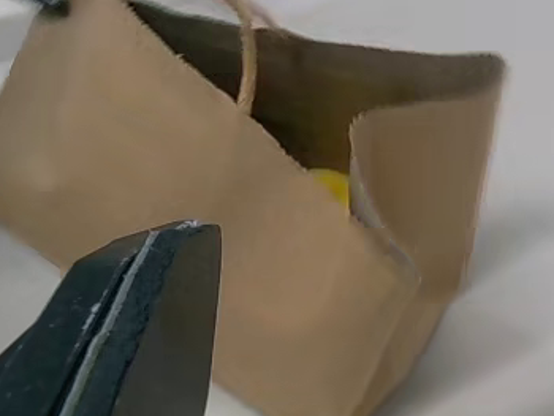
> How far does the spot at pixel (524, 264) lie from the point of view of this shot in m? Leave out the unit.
0.262
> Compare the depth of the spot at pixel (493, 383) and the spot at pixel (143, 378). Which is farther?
spot at pixel (493, 383)
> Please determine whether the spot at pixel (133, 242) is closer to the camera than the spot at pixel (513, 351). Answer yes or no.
yes
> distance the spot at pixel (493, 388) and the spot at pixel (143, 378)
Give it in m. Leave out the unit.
0.191
